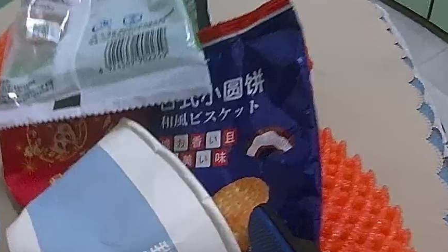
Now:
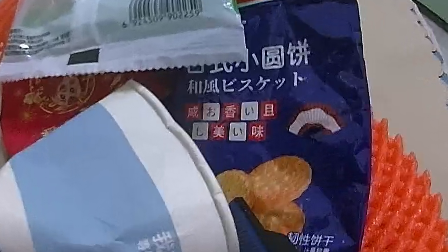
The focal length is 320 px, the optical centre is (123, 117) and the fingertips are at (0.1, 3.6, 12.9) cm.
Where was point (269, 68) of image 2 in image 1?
[230, 99]
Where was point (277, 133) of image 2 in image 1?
[238, 157]
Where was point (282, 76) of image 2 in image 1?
[241, 105]
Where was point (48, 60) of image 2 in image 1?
[35, 106]
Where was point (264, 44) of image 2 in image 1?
[225, 78]
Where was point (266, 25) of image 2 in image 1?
[227, 59]
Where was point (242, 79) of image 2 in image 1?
[207, 112]
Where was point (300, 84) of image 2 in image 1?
[255, 111]
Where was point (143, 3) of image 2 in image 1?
[116, 49]
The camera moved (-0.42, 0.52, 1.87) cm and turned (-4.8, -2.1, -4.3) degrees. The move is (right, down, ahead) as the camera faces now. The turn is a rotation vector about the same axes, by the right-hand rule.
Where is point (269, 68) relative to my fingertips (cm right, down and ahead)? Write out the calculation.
In image 1: (230, 99)
Lens distortion: too large to triangulate
Estimated depth ≈ 12.1 cm
Right of the camera ≈ 6.0 cm
Down from the camera ≈ -2.0 cm
From the fingertips = (right, down, depth) - fingertips = (6.0, -2.0, 12.1) - (0.1, 3.6, 12.9) = (5.9, -5.6, -0.8) cm
If I closed now, would that point be between the fingertips? no
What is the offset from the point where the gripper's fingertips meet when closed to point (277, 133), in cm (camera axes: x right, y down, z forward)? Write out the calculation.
In image 1: (238, 157)
Lens distortion: too large to triangulate
Estimated depth ≈ 11.3 cm
Right of the camera ≈ 5.9 cm
Down from the camera ≈ 0.6 cm
From the fingertips = (right, down, depth) - fingertips = (5.9, 0.6, 11.3) - (0.1, 3.6, 12.9) = (5.8, -3.0, -1.6) cm
If I closed now, would that point be between the fingertips? no
